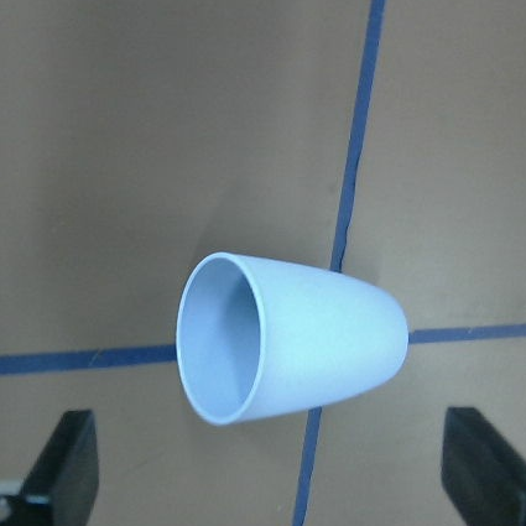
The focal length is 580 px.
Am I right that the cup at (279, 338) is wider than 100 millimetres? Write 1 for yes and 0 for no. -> 0
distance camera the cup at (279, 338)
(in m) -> ~0.240 metres
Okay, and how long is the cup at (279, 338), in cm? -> ~11.7 centimetres
